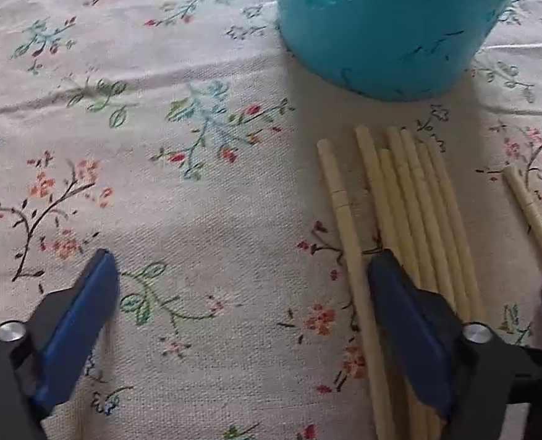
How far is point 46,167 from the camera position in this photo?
0.442 ft

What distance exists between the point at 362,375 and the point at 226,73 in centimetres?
13.2

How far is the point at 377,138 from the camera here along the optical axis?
0.149 m

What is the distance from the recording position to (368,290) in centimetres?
12.6

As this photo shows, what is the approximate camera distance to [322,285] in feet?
0.416

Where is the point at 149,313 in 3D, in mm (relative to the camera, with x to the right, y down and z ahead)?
(-39, 32, 119)

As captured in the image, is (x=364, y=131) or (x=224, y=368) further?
(x=364, y=131)

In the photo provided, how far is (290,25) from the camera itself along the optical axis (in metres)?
0.149

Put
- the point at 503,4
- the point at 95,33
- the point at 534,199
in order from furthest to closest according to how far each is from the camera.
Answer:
the point at 95,33 > the point at 534,199 > the point at 503,4

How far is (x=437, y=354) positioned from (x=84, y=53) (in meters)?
0.188

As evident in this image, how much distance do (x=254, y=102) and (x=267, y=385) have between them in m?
0.108

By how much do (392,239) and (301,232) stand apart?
3.2cm

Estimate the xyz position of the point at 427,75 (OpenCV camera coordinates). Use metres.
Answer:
(0.065, -0.056, 0.138)

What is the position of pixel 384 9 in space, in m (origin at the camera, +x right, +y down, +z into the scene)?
(0.039, -0.068, 0.108)

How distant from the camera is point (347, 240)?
0.133 m

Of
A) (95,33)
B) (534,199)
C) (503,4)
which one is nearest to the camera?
(503,4)

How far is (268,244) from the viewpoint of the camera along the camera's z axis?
0.430 ft

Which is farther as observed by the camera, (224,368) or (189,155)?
(189,155)

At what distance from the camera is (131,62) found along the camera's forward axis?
156mm

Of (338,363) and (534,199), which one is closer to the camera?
(338,363)

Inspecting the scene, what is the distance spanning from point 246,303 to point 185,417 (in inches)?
1.72

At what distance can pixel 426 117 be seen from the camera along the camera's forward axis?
0.504 ft

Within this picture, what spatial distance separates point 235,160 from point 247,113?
0.022 metres
